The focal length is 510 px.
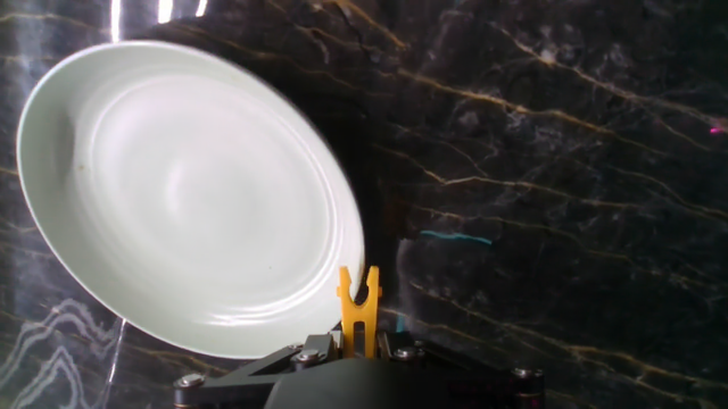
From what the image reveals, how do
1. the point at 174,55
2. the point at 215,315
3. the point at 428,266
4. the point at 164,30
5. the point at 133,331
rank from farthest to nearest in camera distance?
the point at 133,331 → the point at 215,315 → the point at 428,266 → the point at 164,30 → the point at 174,55

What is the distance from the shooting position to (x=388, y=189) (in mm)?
276

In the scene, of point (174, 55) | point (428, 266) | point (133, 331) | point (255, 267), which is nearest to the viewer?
point (174, 55)

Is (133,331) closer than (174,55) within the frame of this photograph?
No

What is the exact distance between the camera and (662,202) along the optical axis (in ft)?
0.804

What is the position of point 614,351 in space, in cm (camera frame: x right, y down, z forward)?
(14.2, 8.7, 29.6)

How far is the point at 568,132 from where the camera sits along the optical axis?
23.9cm

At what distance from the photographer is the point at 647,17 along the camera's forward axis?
0.208 metres

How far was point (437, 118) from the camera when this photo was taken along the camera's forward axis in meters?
0.250

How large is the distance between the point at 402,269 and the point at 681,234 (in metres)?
0.144

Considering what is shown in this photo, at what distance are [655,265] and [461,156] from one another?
0.114 metres

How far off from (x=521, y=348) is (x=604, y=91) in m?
0.162

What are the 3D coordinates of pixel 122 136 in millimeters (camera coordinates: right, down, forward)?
(-140, -36, 295)

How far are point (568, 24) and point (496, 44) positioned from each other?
0.097 feet

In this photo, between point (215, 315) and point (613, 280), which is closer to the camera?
point (613, 280)

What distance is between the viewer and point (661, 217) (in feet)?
0.817

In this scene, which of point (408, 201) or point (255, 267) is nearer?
point (408, 201)

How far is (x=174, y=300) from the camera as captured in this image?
344 mm

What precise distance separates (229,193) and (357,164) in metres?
0.081

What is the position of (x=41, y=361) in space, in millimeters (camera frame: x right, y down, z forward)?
(-281, 140, 445)

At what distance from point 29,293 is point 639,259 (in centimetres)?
42.7

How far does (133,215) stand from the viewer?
32.3cm

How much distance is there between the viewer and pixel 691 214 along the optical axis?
0.244m
